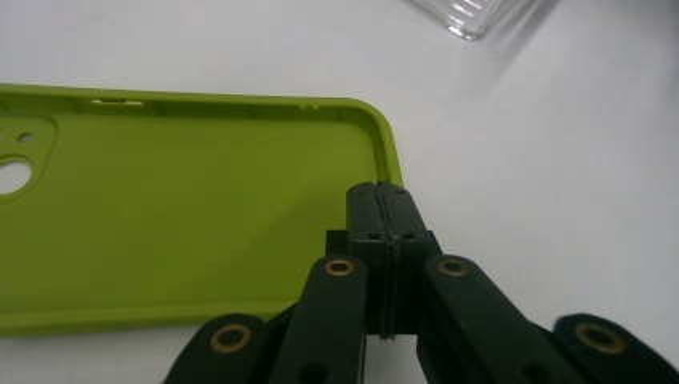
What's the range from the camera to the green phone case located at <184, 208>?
Approx. 4.2 inches
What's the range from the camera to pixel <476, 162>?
Approx. 5.5 inches
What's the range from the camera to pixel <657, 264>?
Approx. 5.1 inches
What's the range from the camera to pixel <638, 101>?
Approx. 6.8 inches
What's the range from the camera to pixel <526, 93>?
Approx. 6.4 inches
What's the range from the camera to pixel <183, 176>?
Approx. 4.4 inches
